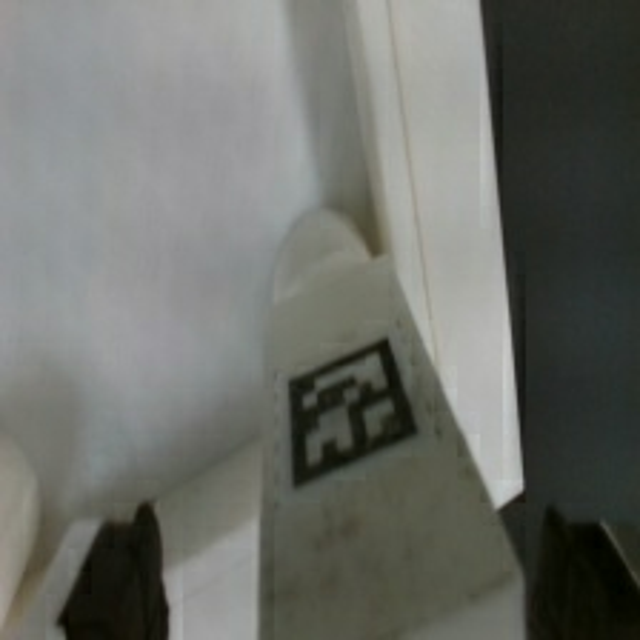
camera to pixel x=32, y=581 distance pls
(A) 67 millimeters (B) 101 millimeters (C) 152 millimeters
(C)
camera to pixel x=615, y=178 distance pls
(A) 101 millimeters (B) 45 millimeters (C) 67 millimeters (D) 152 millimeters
(D)
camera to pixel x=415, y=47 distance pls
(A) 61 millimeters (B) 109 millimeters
(B)
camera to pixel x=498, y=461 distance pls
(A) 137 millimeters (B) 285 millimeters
(A)
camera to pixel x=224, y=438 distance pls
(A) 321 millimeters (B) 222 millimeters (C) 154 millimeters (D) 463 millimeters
(C)
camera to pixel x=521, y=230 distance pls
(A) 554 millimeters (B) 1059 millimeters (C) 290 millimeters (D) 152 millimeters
(D)
